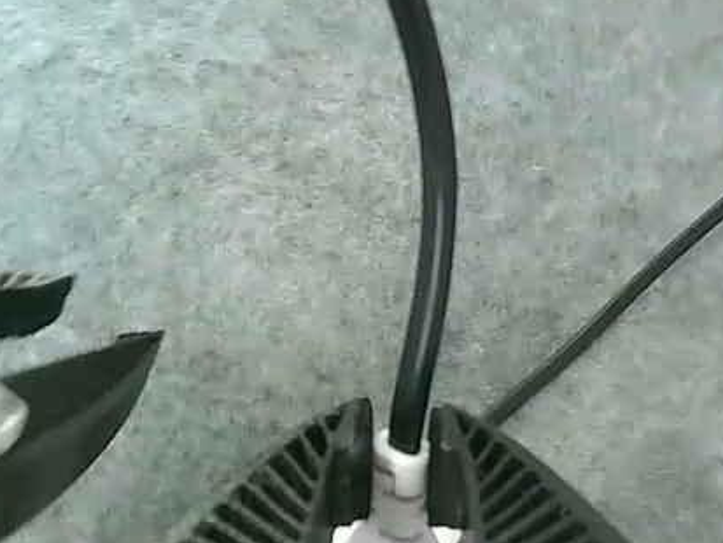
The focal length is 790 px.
Prompt: Which is at less depth: point (463, 354) or point (7, 105)? Reply in plain English.
Response: Of point (7, 105) and point (463, 354), the one nearer the lens is point (463, 354).

Prompt: What depth does the camera see point (196, 81) at (centimeters)? Reply in plain English.
Response: From the viewpoint of this photo, point (196, 81) is 30.6 cm away.

Prompt: Depth estimate for point (403, 195), please. I need it in centimeters. Reply in plain English.
Response: Point (403, 195) is at a depth of 27.5 cm.

Prompt: I'd like the distance from the camera to point (214, 6). I need it in centimeters. Reply in plain English.
Response: Relative to the camera, point (214, 6) sits at a depth of 31.8 cm.

